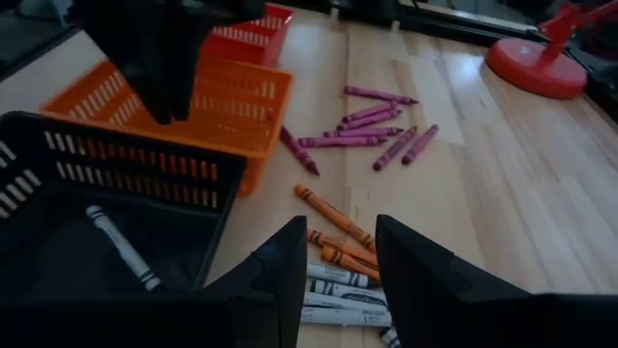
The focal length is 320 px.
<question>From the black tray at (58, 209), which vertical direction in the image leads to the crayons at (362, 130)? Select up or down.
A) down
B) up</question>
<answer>B</answer>
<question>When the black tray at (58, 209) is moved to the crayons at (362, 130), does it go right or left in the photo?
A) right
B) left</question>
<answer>A</answer>
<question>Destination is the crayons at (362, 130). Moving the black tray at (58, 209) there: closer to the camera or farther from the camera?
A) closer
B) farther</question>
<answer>B</answer>
